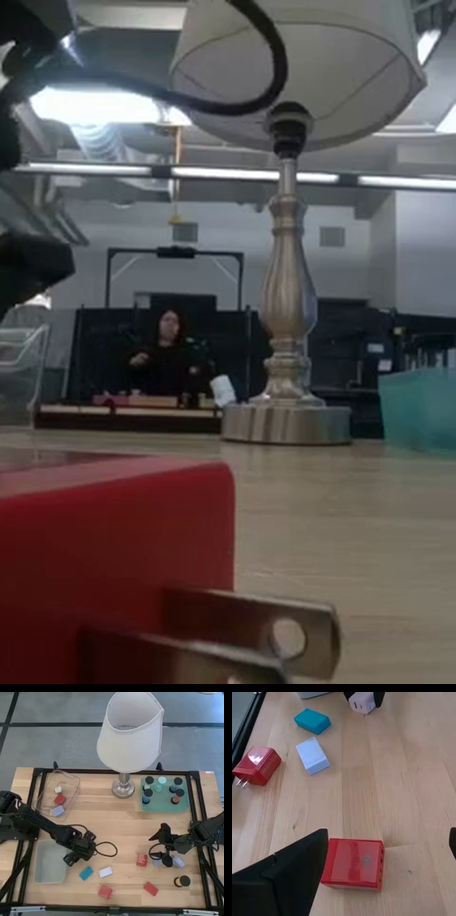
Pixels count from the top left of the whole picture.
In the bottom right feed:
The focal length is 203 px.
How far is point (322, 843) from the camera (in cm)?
9.9
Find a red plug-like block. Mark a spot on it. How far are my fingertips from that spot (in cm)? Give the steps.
Where the fingertips would meet: pixel (392, 837), depth ≈ 10.9 cm
Red plug-like block: pixel (355, 864), depth ≈ 19.0 cm
Forward = object depth - fingertip depth = 19.0 - 10.9 = 8.1 cm
Right of the fingertips ≈ -2.8 cm
Down from the fingertips ≈ 3.9 cm
Total distance = √(forward² + right² + down²) = √(8.1² + (-2.8)² + 3.9²) = 9.4 cm
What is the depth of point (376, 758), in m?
0.298
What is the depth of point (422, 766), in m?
0.274
